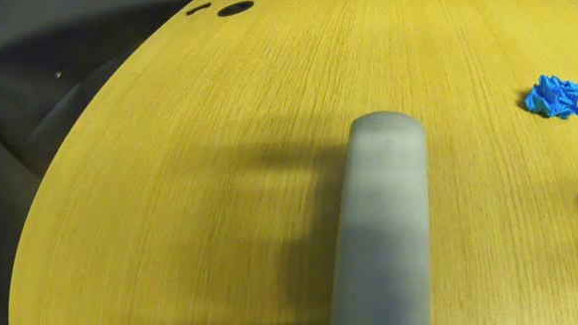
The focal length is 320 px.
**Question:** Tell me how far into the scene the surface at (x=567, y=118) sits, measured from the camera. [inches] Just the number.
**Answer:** 7

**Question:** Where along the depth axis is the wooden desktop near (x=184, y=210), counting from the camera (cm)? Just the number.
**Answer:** 20

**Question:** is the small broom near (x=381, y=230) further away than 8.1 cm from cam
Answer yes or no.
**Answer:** Yes.

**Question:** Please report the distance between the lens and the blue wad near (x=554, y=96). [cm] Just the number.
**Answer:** 17

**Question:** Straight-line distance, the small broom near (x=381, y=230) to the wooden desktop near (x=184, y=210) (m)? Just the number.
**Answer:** 0.14

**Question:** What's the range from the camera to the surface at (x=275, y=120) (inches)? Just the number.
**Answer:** 9

